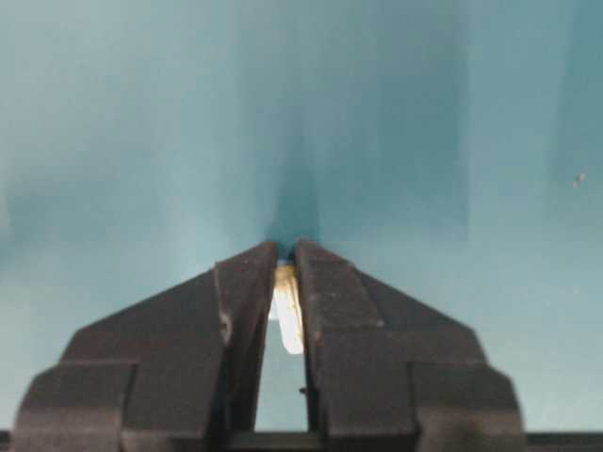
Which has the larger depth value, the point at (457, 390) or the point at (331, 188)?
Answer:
The point at (331, 188) is deeper.
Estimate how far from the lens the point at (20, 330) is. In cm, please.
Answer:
About 16.4 centimetres from the camera.
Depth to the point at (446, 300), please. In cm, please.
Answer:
Looks like 16.2 centimetres.
